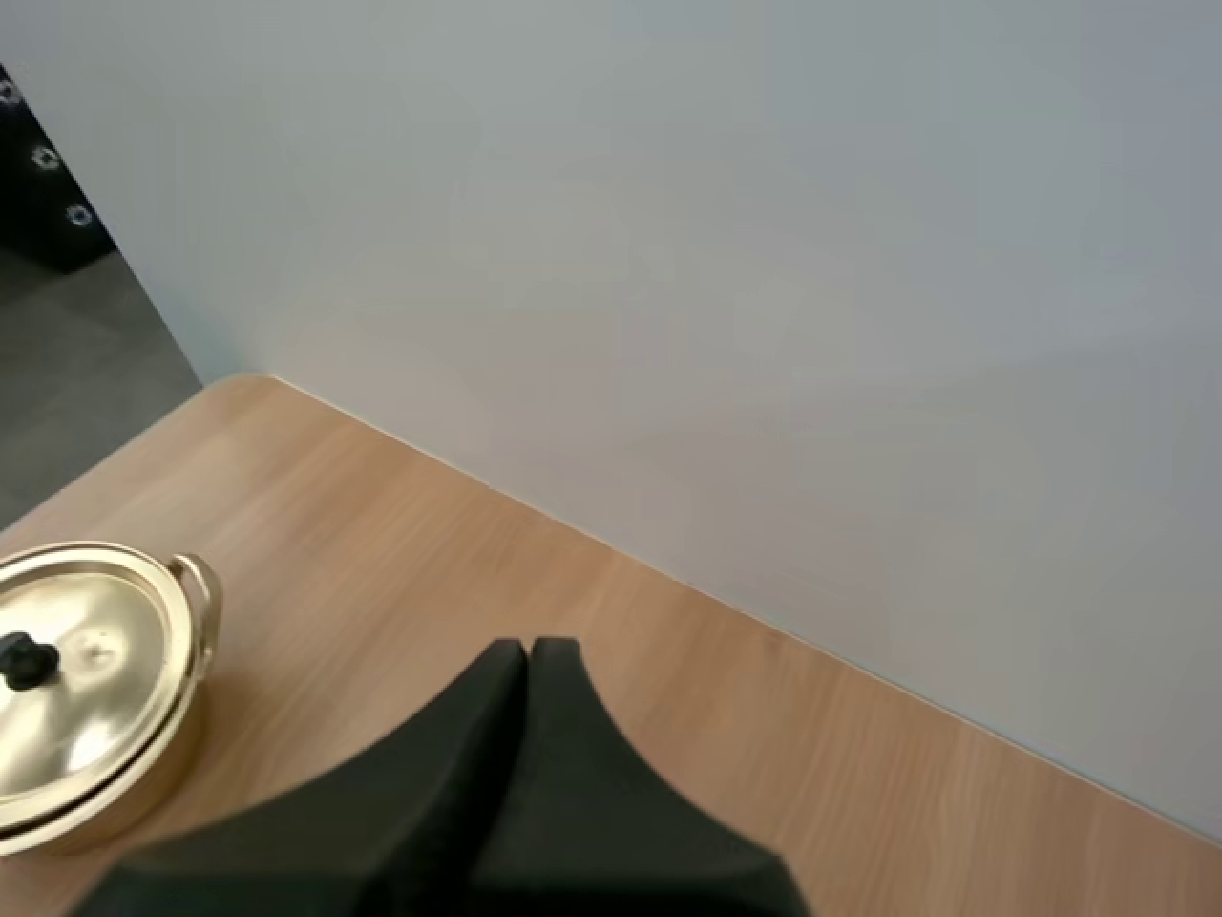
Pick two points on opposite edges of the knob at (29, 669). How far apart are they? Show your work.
Physical size ≈ 2.9 cm
Opposite edges: (29, 635), (29, 688)
Size in pixels = 688 - 635 = 53 px
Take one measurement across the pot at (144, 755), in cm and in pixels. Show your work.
Physical size ≈ 17.5 cm
Opposite edges: (110, 543), (110, 837)
Size in pixels = 837 - 543 = 294 px
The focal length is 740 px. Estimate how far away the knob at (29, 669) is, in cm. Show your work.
Depth = focal length × physical size / size in pixels = 740 × 2.9 / 53 = 40.5 cm
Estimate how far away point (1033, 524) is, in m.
0.355
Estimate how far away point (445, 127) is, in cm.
37.8
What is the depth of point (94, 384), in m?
1.714
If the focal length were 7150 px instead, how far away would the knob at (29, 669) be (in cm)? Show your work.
Depth = focal length × physical size / size in pixels = 7150 × 2.9 / 53 = 391.2 cm
